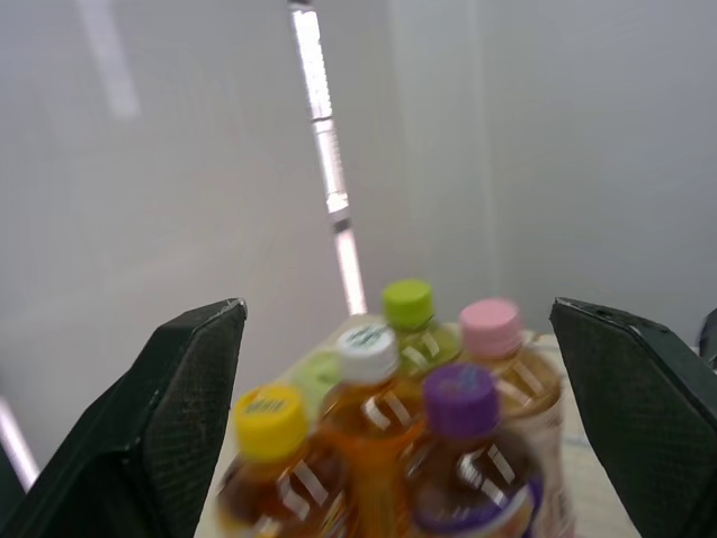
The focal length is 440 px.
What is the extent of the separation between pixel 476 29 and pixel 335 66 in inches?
10.82

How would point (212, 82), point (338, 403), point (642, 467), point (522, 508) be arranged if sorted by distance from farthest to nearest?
point (212, 82), point (338, 403), point (522, 508), point (642, 467)

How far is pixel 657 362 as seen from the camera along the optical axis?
66 millimetres

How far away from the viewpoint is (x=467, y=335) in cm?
22.1

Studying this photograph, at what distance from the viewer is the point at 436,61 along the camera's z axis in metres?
0.819

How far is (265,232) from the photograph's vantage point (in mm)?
859

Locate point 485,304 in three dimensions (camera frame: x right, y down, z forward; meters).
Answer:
(0.069, 0.019, 0.240)

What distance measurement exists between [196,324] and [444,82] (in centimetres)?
84.9

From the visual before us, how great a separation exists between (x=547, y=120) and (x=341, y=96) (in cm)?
40.0

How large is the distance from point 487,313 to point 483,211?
0.673m

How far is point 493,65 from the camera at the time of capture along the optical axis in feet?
2.641

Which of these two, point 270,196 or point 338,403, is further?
point 270,196

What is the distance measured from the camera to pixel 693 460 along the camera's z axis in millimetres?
60

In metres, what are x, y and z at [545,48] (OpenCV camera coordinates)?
(0.336, -0.396, 0.788)

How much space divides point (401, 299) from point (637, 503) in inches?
7.57

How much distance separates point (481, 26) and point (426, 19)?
0.329ft

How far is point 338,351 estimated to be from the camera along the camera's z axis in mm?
222

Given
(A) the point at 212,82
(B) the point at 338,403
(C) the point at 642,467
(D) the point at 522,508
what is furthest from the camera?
(A) the point at 212,82

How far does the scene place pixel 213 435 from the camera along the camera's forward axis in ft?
0.253

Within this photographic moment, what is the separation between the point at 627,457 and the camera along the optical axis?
7.4cm

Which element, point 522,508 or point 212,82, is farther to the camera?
point 212,82

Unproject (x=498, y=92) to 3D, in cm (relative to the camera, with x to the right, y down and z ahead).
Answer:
(25.8, -32.5, 81.2)
